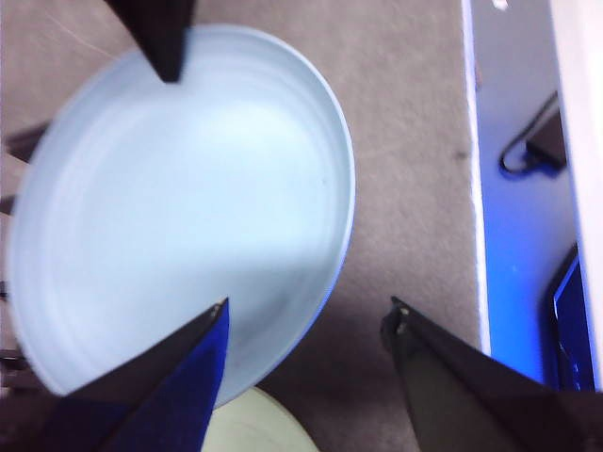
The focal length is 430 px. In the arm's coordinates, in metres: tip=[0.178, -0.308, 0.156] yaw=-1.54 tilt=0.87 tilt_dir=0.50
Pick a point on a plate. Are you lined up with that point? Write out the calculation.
Plate: at (171, 200)
Spot straight below the gripper: (438, 366)
Error right in the picture ≈ -0.106 m
Error up in the picture ≈ 0.083 m
Picture right, in the arm's axes = (cos(yaw), sin(yaw)) = (cos(-1.54), sin(-1.54)) = (0.031, -1.000)
Picture up, in the arm's axes = (-sin(yaw), cos(yaw)) = (1.000, 0.031)
Move = error right * picture right + error up * picture up = -0.106 * (0.031, -1.000) + 0.083 * (1.000, 0.031) = (0.080, 0.109) m
Target = tip + move = (0.178, -0.308) + (0.080, 0.109) = (0.258, -0.199) m
Distance to move = sqrt(0.080^2 + 0.109^2) = 0.135 m
Lined up (within 0.02 m)? 0.135 >= 0.02, so no
